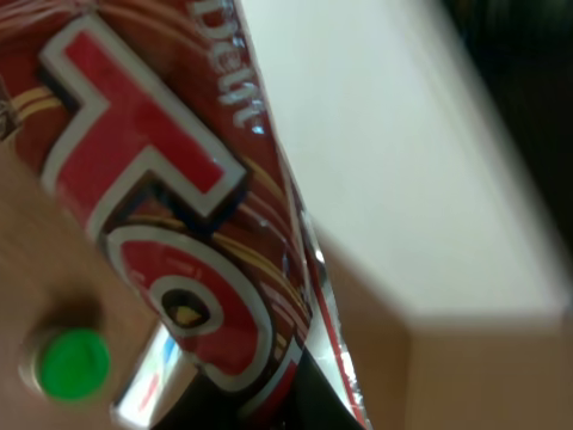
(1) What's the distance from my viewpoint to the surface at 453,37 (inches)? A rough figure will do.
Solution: Around 18 in.
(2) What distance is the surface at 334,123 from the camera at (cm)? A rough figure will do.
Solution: Around 58 cm.
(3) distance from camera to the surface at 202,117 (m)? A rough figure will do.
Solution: Around 0.06 m.
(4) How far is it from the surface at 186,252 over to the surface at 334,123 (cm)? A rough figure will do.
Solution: Around 54 cm.
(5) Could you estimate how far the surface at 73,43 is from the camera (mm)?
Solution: Around 63 mm.
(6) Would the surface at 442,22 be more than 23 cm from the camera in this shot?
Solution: Yes.
